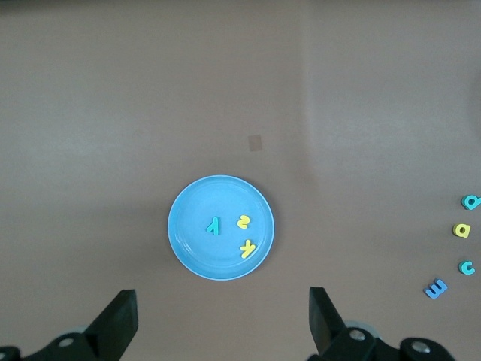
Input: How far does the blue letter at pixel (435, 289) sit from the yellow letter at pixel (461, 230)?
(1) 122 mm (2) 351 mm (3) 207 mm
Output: (1) 122 mm
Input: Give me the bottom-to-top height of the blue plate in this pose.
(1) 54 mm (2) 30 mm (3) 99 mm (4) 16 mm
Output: (4) 16 mm
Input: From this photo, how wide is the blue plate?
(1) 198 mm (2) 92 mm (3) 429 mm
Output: (1) 198 mm
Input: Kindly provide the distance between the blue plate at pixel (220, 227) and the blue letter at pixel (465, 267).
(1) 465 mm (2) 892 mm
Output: (1) 465 mm
